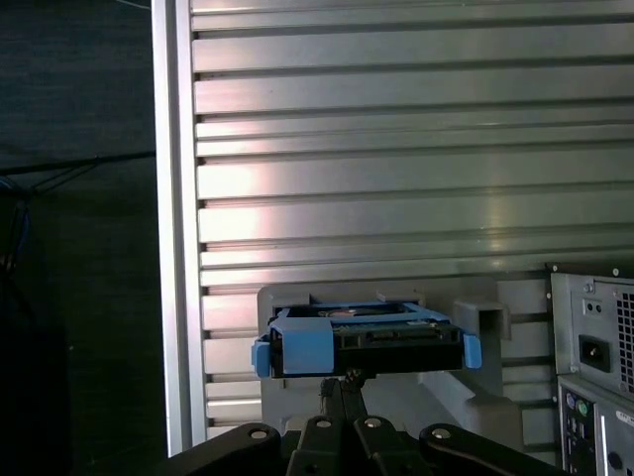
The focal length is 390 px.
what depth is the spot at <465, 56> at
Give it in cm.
around 36.4 centimetres
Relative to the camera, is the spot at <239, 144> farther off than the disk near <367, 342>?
yes
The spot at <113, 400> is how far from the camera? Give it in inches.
around 45.6 inches
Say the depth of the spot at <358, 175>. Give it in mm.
around 361 millimetres
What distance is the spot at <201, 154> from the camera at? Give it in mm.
around 361 millimetres
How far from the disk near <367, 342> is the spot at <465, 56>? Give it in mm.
around 300 millimetres
